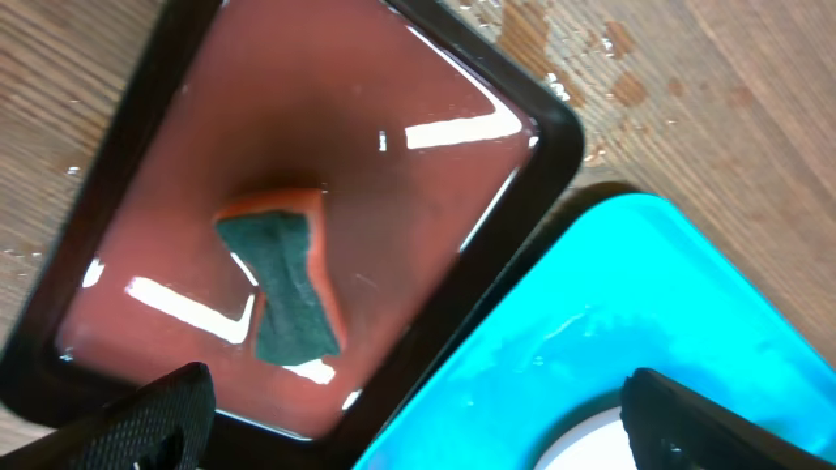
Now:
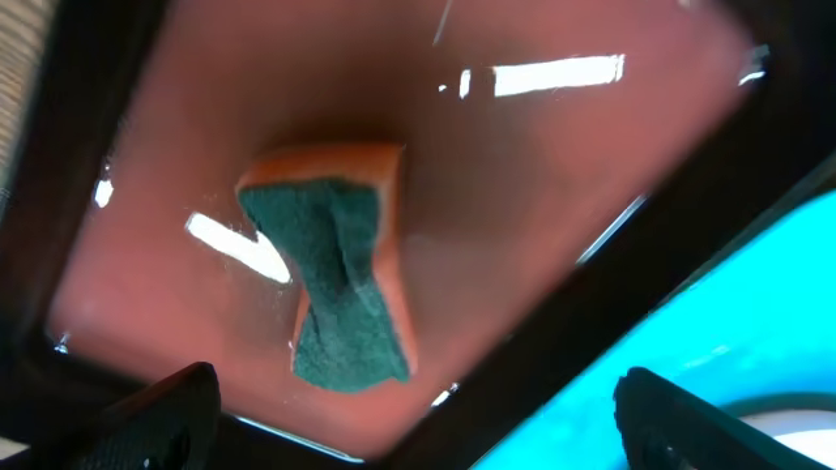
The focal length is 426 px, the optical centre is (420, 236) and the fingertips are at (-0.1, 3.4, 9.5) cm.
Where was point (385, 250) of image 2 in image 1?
[316, 258]
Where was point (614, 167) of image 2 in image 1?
[464, 197]
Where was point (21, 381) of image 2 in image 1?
[39, 385]
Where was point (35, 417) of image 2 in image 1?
[51, 411]
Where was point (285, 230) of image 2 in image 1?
[247, 246]
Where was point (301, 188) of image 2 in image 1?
[256, 218]
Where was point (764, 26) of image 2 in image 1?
[529, 110]
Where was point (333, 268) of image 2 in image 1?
[280, 271]
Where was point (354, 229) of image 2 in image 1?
[293, 243]
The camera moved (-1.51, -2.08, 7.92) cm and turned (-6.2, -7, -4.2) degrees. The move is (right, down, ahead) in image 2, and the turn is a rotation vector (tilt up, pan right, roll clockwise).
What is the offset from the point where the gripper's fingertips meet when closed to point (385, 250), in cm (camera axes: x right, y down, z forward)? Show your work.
Match in image 1: (316, 258)
Lens distortion: small
Without the rotation = (316, 258) rotated by (6.2, 7, 4.2) degrees = (370, 206)
Disparity in y = 206 − 250 = -44 px
Pixels from centre = 206 − 236 = -30 px
Depth = (focal length × move down − pixels from centre × move ahead) ÷ disparity = (426 × (-2.08) − (-30) × 7.92) ÷ (-44) = (-886.08 − (-237.6)) ÷ (-44) = -648.48 ÷ (-44) = 14.7 cm
Right of the camera = (x − centre x) × depth ÷ focal length = (385 − 420) × 14.7 ÷ 426 = -1.2 cm
Down from the camera = (y − centre y) × depth ÷ focal length = (250 − 236) × 14.7 ÷ 426 = 0.5 cm
From the fingertips = (right, down, depth) − fingertips = (-1.2, 0.5, 14.7) − (-0.1, 3.4, 9.5) = (-1.1, -2.9, 5.2) cm
If I closed now, would that point be between the fingertips? no
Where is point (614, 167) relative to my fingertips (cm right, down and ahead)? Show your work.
Match in image 1: (464, 197)
Lens distortion: small
Without the rotation = (464, 197) rotated by (6.2, 7, 4.2) degrees = (523, 154)
Disparity in x = 523 − 614 = -91 px
Pixels from centre = 523 − 420 = 103 px
Depth = (focal length × move right − pixels from centre × move ahead) ÷ disparity = (426 × (-1.51) − 103 × 7.92) ÷ (-91) = (-643.26 − 815.76) ÷ (-91) = -1459.02 ÷ (-91) = 16.0 cm
Right of the camera = (x − centre x) × depth ÷ focal length = (614 − 420) × 16.0 ÷ 426 = 7.3 cm
Down from the camera = (y − centre y) × depth ÷ focal length = (167 − 236) × 16.0 ÷ 426 = -2.6 cm
From the fingertips = (right, down, depth) − fingertips = (7.3, -2.6, 16.0) − (-0.1, 3.4, 9.5) = (7.4, -6.0, 6.5) cm
If I closed now, would that point be between the fingertips? no
